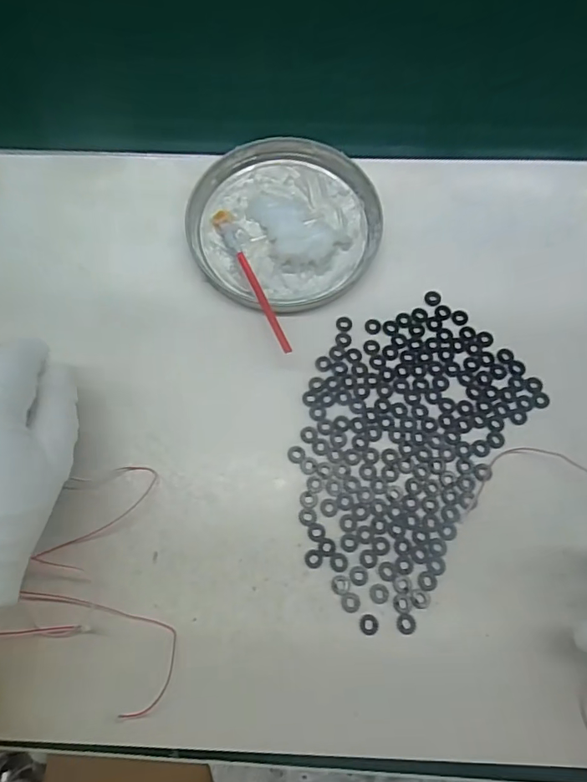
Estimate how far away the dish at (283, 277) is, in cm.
32.5
